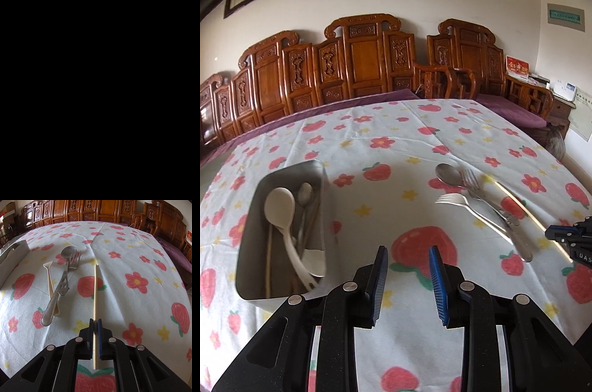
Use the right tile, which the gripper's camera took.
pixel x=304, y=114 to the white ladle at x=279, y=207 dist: 98.7cm.
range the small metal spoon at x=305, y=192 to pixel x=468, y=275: 26.4cm.
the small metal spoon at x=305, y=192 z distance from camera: 27.7cm.
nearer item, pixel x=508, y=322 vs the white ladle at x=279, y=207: Pixel x=508, y=322.
